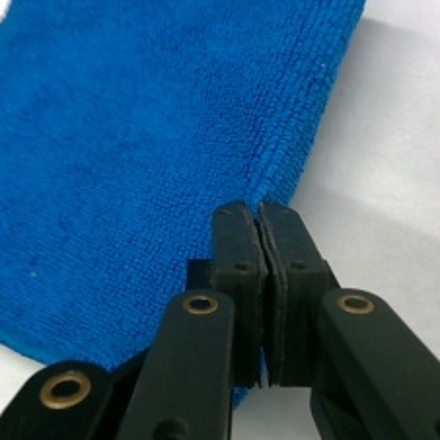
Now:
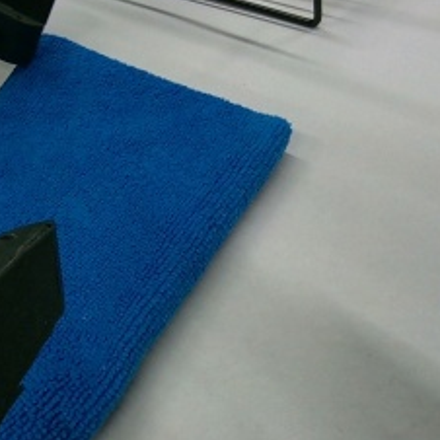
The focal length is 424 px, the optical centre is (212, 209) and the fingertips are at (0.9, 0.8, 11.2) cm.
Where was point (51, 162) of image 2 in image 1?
[100, 77]
